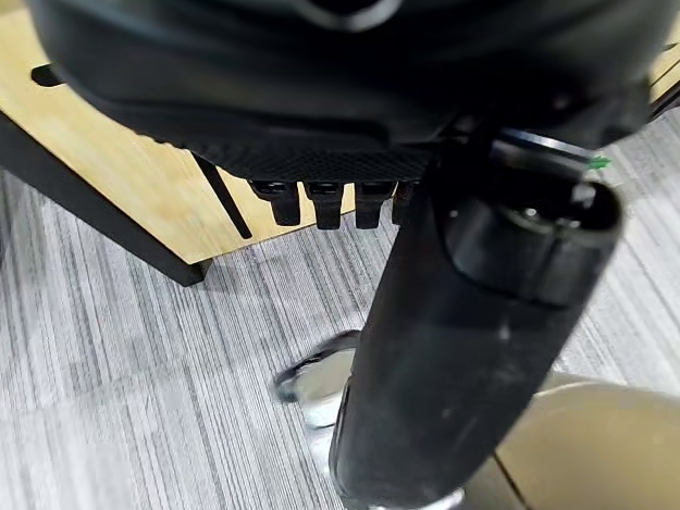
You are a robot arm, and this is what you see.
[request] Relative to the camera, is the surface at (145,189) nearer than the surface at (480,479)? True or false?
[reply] False
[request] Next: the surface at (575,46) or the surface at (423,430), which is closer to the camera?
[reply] The surface at (575,46)
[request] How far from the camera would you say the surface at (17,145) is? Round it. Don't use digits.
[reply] Twenty-nine centimetres
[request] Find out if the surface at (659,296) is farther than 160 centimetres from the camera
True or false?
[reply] False
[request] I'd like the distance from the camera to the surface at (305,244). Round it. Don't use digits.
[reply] Seventy centimetres
